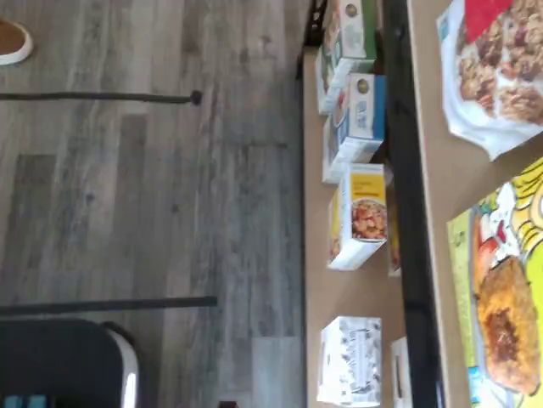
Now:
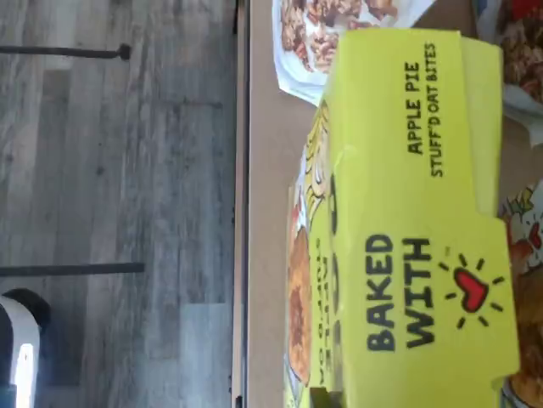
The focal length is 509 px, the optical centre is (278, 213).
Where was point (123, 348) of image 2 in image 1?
[198, 381]
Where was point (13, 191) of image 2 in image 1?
[93, 228]
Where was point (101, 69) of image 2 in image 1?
[174, 113]
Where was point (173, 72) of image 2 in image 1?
[241, 116]
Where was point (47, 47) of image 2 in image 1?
[126, 93]
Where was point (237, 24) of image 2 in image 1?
[302, 70]
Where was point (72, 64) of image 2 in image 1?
[148, 109]
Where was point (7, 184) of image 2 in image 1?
[88, 220]
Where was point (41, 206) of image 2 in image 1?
[120, 242]
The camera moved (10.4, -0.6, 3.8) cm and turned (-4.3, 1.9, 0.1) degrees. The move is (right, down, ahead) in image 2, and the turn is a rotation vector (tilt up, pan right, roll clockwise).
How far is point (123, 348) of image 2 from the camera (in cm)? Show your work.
Match in image 1: (198, 381)
Lens distortion: small
Without the rotation = (198, 381) rotated by (4.3, -1.9, -0.1) degrees = (183, 341)
Shift in x = 183 − 123 = 60 px
Pixels from centre = 183 − 278 = -95 px
Depth = (focal length × move right − pixels from centre × move ahead) / shift = (509 × 10.4 − (-95) × 3.8) / 60 = (5293.6 − (-361)) / 60 = 5654.6 / 60 = 94.2 cm
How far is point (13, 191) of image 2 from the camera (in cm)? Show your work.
Match in image 1: (93, 228)
Lens distortion: small
Without the rotation = (93, 228) rotated by (4.3, -1.9, -0.1) degrees = (74, 190)
Shift in x = 74 − 13 = 61 px
Pixels from centre = 74 − 278 = -204 px
Depth = (focal length × move right − pixels from centre × move ahead) / shift = (509 × 10.4 − (-204) × 3.8) / 61 = (5293.6 − (-775.2)) / 61 = 6068.8 / 61 = 99.5 cm
